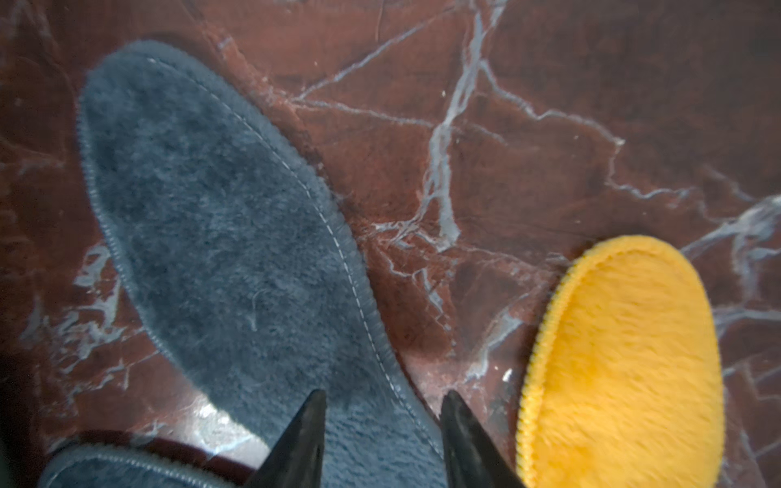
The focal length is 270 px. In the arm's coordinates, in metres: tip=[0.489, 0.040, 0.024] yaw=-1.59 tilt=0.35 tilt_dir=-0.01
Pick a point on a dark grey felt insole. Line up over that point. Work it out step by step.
Dark grey felt insole: pixel (237, 256)
Going straight down, the gripper lands at: (383, 383)
Offset right in the picture ~ -0.054 m
Offset up in the picture ~ 0.046 m
Picture right, in the arm's axes = (cos(yaw), sin(yaw)) = (cos(-1.59), sin(-1.59)) = (-0.019, -1.000)
Picture up, in the arm's axes = (-sin(yaw), cos(yaw)) = (1.000, -0.019)
Move = offset right * picture right + offset up * picture up = -0.054 * (-0.019, -1.000) + 0.046 * (1.000, -0.019) = (0.047, 0.053) m
New position = tip + move = (0.489, 0.040) + (0.047, 0.053) = (0.536, 0.093) m
Length of the move = sqrt(0.047**2 + 0.053**2) = 0.071 m
Lined up to begin with (within 0.02 m)? 0.071 >= 0.02, so no
